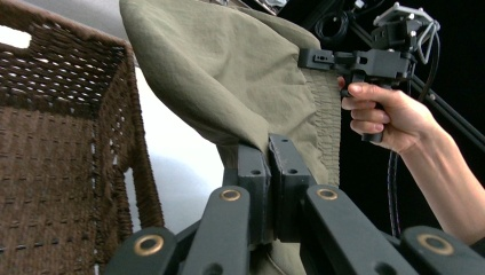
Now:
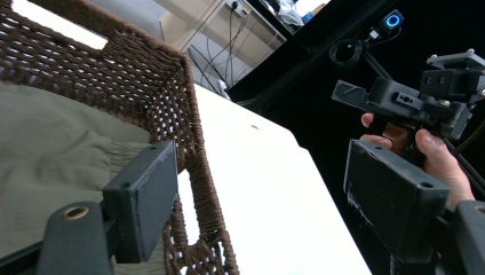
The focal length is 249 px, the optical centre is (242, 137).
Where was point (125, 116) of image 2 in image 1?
[75, 118]
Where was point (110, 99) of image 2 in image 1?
[57, 101]
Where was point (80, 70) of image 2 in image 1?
[11, 74]
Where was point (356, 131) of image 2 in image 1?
hidden
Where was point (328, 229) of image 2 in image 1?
hidden
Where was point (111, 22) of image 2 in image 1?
[25, 14]
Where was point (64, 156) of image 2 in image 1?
out of view
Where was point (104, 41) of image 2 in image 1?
[29, 39]
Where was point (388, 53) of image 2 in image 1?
hidden
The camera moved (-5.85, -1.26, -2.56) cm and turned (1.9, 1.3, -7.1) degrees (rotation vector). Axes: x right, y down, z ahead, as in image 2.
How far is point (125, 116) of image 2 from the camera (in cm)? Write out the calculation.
In image 1: (75, 118)
Lens distortion: small
With the camera's turn undone = (75, 118) rotated by (-1.9, -1.3, 7.1) degrees = (70, 105)
Disparity in x = 70 - 125 = -55 px
Pixels from centre = 70 - 242 = -172 px
Depth = (focal length * move right - pixels from centre * move ahead) / disparity = (249 * (-5.85) - (-172) * (-2.56)) / (-55) = (-1456.65 - 440.32) / (-55) = -1896.97 / (-55) = 34.5 cm
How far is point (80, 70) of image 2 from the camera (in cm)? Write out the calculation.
In image 1: (11, 74)
Lens distortion: small
With the camera's turn undone = (11, 74) rotated by (-1.9, -1.3, 7.1) degrees = (12, 53)
Disparity in x = 12 - 80 = -68 px
Pixels from centre = 12 - 242 = -230 px
Depth = (focal length * move right - pixels from centre * move ahead) / disparity = (249 * (-5.85) - (-230) * (-2.56)) / (-68) = (-1456.65 - 588.8) / (-68) = -2045.45 / (-68) = 30.1 cm
